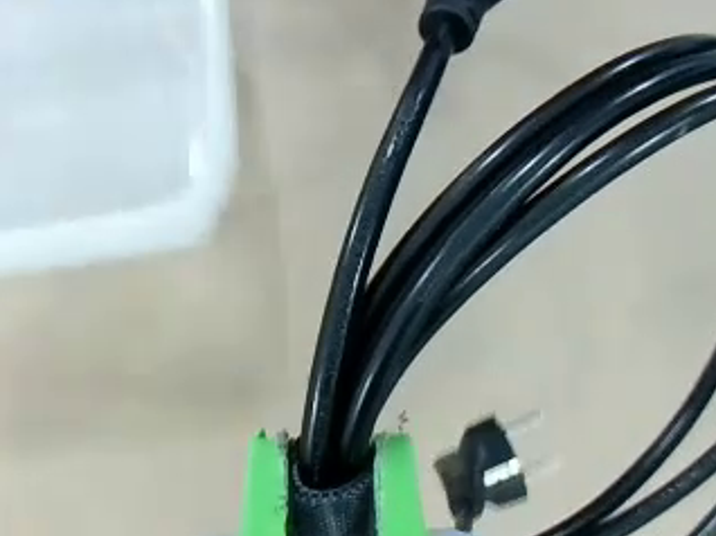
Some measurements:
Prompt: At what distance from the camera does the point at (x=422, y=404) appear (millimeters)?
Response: approx. 451 millimeters

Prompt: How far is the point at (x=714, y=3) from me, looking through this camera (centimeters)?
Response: approx. 52 centimeters

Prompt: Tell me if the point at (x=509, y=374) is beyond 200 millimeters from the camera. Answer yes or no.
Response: yes

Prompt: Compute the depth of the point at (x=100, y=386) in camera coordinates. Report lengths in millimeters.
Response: approx. 446 millimeters

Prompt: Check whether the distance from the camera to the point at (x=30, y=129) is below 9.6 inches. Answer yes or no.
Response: no

